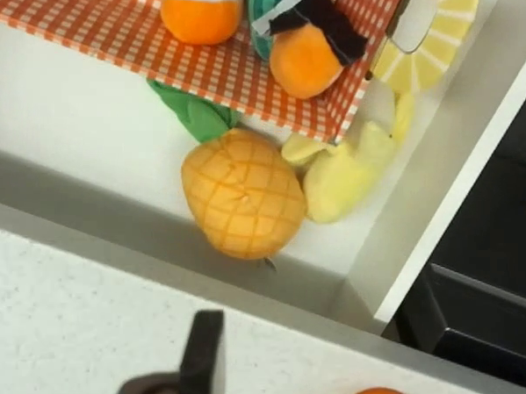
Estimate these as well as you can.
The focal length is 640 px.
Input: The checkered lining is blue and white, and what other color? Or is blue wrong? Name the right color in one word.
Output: Red
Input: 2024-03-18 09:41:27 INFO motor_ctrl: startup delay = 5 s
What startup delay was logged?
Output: The logged startup delay was 5 s.
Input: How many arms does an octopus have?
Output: An octopus has eight arms.
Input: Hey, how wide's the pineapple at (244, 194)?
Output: 82 mm
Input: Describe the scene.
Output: Soft toy fruits sit inside a white, open compartment, some of them in a container with a checkered lining. A speckled pale surface runs along the bottom, with a blurry dark object near the lower edge. Dark shapes are visible on the right.
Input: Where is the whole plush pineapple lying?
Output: It is lying in an open white drawer or bin.
